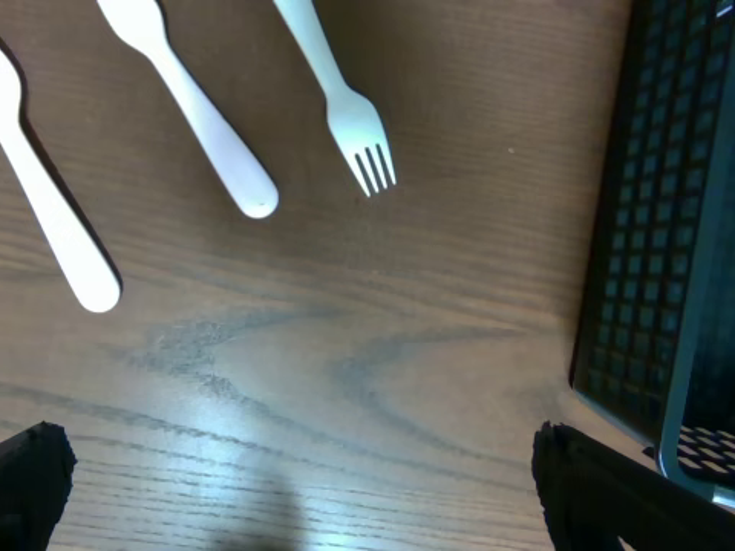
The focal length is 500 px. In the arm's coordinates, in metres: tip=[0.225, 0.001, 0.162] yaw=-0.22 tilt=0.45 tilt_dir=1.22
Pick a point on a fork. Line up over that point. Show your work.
Fork: at (352, 121)
Where the gripper would land: (276, 336)
Offset right in the image ≈ 0.039 m
Offset up in the image ≈ 0.114 m
Image right, in the arm's axes = (cos(yaw), sin(yaw)) = (cos(-0.22), sin(-0.22)) = (0.976, -0.218)
Image up, in the arm's axes = (-sin(yaw), cos(yaw)) = (0.218, 0.976)
Move = offset right × image right + offset up × image up = 0.039 × (0.976, -0.218) + 0.114 × (0.218, 0.976) = (0.063, 0.103) m
Goal = tip + move = (0.225, 0.001) + (0.063, 0.103) = (0.288, 0.104) m
Length of the move = √(0.063² + 0.103²) = 0.121 m
Lined up before moving (within 0.02 m)? 0.121 ≥ 0.02, so no
